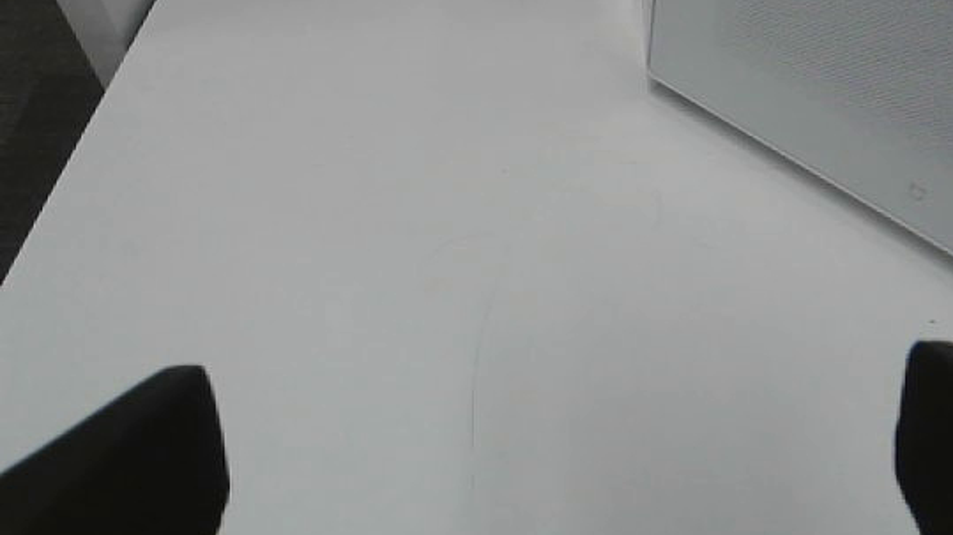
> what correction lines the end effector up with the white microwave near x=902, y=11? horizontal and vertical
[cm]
right 14.4; up 2.6
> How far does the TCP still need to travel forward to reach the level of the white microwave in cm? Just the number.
26.5
